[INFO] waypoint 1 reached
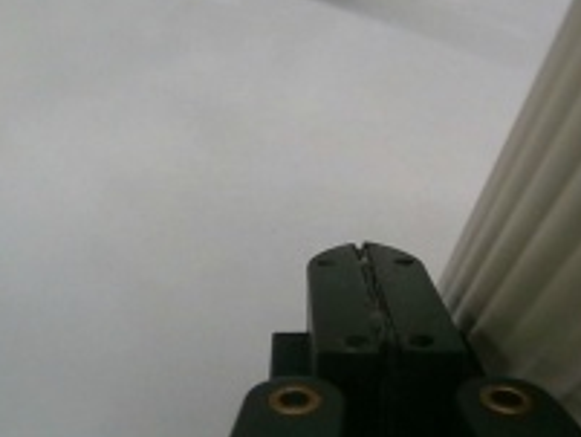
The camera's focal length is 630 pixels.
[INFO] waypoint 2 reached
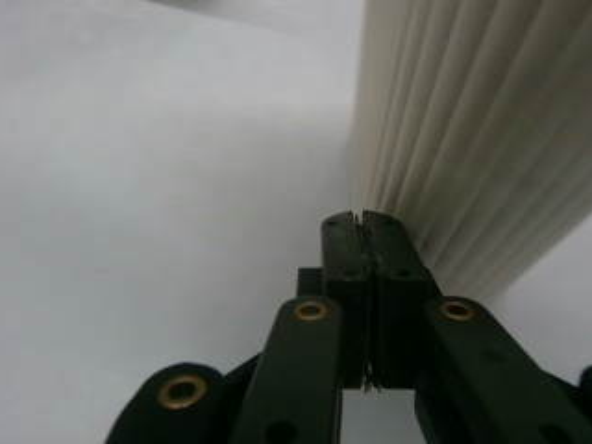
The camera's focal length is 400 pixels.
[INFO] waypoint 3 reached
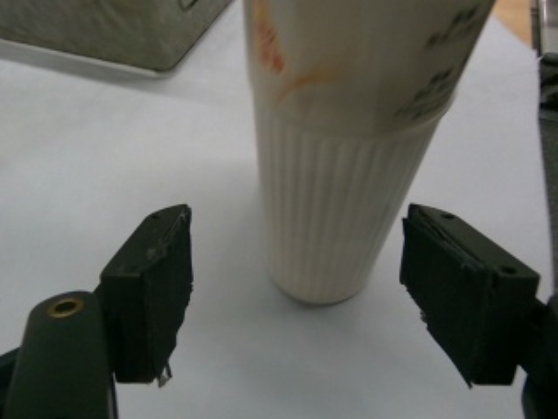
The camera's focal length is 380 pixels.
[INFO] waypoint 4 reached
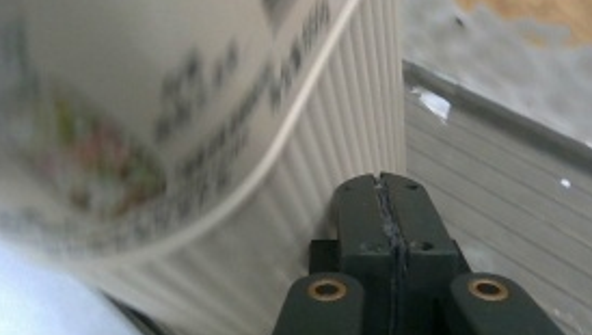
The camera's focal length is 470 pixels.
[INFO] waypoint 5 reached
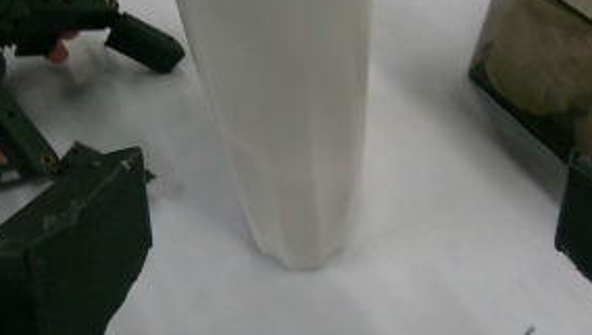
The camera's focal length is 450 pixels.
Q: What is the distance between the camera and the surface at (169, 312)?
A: 0.204 m
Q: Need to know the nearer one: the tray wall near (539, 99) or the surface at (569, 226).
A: the surface at (569, 226)
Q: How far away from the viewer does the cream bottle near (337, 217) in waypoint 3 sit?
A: 0.130 m
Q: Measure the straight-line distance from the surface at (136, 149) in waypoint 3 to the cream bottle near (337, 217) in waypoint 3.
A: 0.166 m
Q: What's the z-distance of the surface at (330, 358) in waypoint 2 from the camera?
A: 0.060 m
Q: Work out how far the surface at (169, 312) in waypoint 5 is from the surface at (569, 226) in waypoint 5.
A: 0.168 m
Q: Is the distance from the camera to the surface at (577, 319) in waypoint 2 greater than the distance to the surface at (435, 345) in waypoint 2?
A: yes
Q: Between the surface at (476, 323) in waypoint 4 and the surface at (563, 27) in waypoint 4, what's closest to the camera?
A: the surface at (476, 323) in waypoint 4
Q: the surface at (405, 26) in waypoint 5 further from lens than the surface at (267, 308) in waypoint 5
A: yes
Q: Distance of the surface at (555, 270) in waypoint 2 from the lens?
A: 0.136 m
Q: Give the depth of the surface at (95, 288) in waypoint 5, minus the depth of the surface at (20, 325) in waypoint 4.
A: -0.124 m
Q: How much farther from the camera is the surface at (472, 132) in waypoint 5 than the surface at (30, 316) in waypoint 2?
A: 0.101 m
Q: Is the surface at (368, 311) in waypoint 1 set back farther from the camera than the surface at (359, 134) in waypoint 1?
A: no
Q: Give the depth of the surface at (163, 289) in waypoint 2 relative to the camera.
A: 0.140 m
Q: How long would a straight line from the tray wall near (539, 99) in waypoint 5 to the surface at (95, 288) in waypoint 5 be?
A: 0.214 m
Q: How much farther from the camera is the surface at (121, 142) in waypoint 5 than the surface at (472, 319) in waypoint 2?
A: 0.186 m
